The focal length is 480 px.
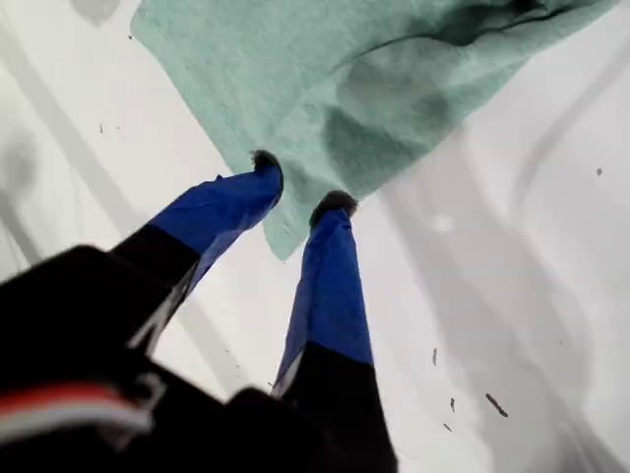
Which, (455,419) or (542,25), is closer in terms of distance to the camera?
(542,25)

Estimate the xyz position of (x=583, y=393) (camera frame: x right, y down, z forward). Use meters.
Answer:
(0.144, 0.083, 0.258)

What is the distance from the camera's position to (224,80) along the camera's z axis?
0.31 m

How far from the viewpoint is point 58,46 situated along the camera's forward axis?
0.38m

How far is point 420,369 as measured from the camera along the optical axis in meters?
0.30

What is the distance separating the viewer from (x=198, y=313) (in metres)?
0.39

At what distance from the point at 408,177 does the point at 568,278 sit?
0.10 metres

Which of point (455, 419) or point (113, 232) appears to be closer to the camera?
point (455, 419)

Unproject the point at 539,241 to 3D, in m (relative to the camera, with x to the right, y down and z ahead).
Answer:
(0.116, 0.003, 0.247)

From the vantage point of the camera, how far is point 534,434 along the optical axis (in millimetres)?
279

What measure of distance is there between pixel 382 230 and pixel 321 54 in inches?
4.15

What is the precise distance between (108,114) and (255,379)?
236mm

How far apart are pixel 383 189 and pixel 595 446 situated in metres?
0.18

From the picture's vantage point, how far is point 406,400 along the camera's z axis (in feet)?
1.04

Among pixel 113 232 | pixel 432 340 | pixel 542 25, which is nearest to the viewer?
pixel 542 25

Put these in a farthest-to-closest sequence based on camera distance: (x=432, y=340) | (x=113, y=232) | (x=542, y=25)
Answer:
(x=113, y=232) > (x=432, y=340) > (x=542, y=25)

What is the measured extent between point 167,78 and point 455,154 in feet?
0.67

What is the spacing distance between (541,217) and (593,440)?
127 millimetres

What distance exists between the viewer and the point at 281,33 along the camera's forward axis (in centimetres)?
27.6

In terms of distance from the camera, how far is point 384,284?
29.9 centimetres

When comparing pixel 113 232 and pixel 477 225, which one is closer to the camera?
pixel 477 225

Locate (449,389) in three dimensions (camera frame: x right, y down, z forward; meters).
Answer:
(0.085, 0.094, 0.298)

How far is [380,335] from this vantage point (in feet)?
1.02
